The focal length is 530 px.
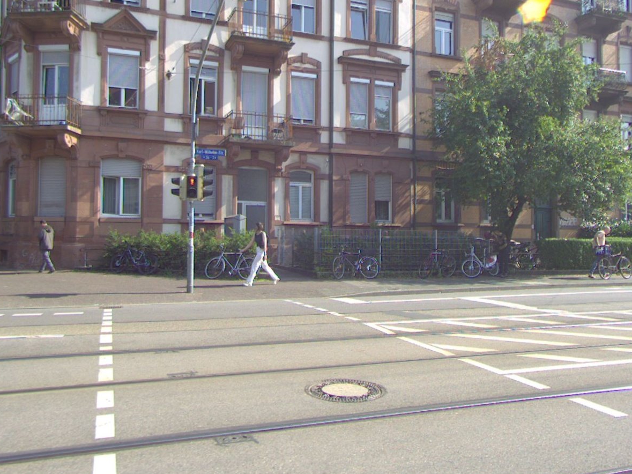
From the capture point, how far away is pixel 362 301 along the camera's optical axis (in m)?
10.9

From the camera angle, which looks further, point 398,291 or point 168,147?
point 168,147

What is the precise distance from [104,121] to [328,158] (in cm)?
870

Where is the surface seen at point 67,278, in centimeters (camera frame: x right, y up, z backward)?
(-671, -108, -1387)

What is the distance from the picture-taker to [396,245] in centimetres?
1791

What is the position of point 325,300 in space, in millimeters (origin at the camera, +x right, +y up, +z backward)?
(166, -1255, -10972)

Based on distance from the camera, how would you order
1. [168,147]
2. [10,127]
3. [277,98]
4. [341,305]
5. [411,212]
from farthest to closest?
[411,212] → [277,98] → [168,147] → [10,127] → [341,305]

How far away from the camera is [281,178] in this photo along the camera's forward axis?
20780 mm

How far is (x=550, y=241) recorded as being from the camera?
19.7 m

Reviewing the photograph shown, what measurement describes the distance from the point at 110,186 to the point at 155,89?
12.5 ft

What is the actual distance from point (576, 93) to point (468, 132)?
544cm

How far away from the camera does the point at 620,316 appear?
9.76m

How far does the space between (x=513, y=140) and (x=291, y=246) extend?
9.37 metres

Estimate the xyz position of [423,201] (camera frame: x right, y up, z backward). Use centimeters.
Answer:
(466, 149, -2345)

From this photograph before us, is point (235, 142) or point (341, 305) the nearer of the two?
point (341, 305)

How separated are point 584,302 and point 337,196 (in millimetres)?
11652

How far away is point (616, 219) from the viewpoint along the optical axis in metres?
26.5

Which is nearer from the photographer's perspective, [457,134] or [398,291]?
[398,291]

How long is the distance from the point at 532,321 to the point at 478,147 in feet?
32.8

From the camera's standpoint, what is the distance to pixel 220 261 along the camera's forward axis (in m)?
16.1

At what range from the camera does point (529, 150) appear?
18609 millimetres

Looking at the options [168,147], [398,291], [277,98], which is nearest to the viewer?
[398,291]

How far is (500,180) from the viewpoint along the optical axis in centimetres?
1917
